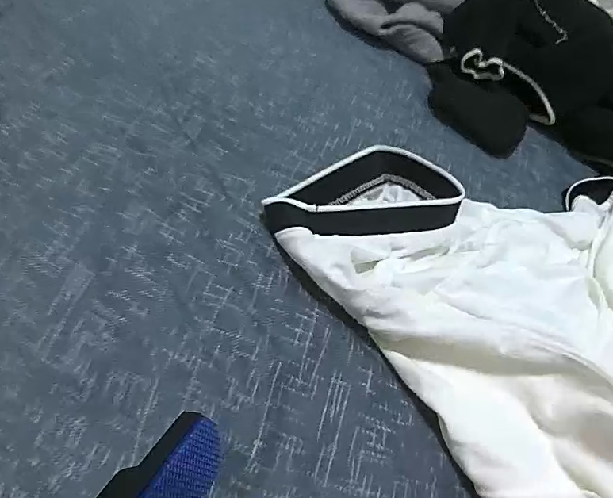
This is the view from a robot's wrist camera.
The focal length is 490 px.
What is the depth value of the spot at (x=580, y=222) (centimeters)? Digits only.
36.7
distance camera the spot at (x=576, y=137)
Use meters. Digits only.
0.518
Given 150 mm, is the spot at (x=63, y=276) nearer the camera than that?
no
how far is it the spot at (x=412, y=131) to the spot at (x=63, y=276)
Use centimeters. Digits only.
30.3
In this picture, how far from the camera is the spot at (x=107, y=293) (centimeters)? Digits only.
22.0
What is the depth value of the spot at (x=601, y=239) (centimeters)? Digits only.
35.9
